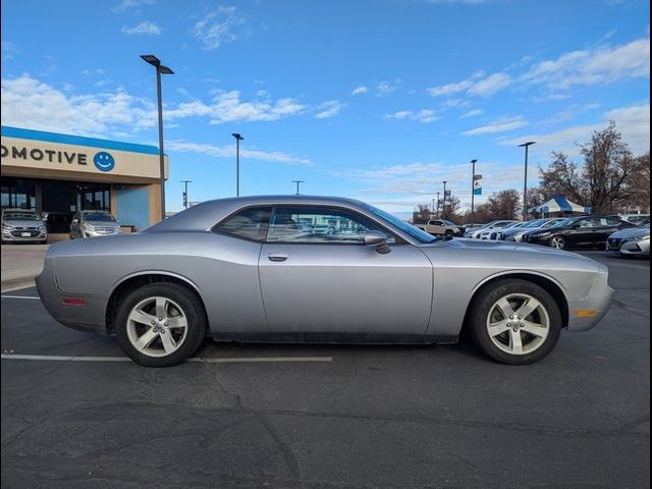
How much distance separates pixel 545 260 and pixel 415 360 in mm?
1464

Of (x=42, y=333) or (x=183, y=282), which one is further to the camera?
(x=42, y=333)

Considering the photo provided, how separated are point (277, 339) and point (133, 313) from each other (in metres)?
1.28

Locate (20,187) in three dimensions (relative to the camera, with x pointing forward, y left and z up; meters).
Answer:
(25.94, 17.14, 3.18)

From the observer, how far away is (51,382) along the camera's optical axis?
378 cm

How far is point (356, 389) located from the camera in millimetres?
3602

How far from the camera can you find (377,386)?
367 cm

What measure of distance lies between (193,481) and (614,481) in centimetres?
222

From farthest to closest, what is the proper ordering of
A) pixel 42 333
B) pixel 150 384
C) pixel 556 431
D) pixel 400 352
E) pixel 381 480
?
pixel 42 333 > pixel 400 352 > pixel 150 384 > pixel 556 431 > pixel 381 480

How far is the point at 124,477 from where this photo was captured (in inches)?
97.3

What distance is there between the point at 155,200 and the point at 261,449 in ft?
91.6

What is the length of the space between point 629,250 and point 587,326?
11970mm

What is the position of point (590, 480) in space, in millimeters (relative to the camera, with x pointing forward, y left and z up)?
(2430, -1391, -1241)

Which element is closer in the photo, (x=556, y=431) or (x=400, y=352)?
(x=556, y=431)

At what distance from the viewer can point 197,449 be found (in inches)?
108

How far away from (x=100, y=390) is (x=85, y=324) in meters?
0.78

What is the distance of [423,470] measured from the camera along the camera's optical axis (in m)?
2.54

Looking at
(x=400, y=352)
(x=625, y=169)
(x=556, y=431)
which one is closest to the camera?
(x=556, y=431)

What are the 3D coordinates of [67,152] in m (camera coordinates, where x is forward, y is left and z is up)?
(24.23, 13.55, 4.84)

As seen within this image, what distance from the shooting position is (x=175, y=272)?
400 centimetres

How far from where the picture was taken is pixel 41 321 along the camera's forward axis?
596 centimetres

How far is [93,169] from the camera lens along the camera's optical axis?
82.5ft

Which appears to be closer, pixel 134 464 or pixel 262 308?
pixel 134 464
